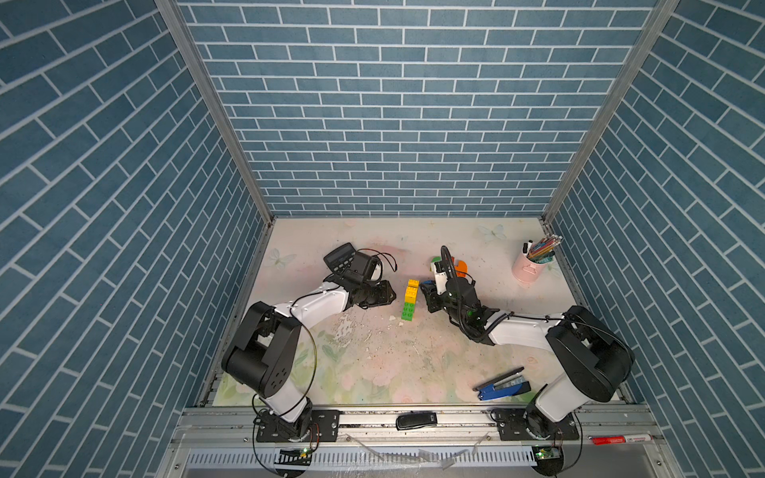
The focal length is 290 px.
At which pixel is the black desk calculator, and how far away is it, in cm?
(332, 261), 105.8 cm
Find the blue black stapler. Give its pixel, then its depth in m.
(503, 386), 0.801 m
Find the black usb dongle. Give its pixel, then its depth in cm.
(412, 420), 73.3 cm
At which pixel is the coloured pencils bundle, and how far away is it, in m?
(541, 251), 0.970 m
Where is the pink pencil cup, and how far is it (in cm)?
(527, 270), 98.3 cm
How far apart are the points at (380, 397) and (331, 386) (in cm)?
14.0
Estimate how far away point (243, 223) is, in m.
1.092
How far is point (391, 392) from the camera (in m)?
0.809
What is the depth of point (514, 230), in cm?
122.2
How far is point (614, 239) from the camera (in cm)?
89.8
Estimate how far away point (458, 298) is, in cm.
70.5
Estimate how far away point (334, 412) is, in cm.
76.9
